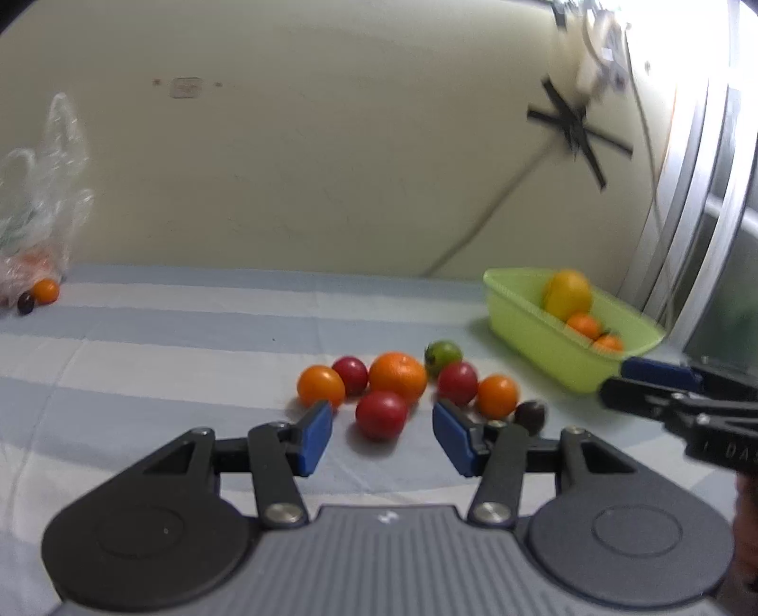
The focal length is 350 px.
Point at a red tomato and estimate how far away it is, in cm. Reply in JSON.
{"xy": [382, 415], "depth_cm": 19.4}
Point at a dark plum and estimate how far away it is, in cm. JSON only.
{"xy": [531, 415], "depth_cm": 21.9}
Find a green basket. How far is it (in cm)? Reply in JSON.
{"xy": [536, 341], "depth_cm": 28.8}
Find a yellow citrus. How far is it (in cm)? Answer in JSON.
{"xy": [567, 294], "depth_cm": 35.3}
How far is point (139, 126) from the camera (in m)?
0.272
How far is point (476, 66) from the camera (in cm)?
32.6
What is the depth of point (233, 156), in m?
0.327
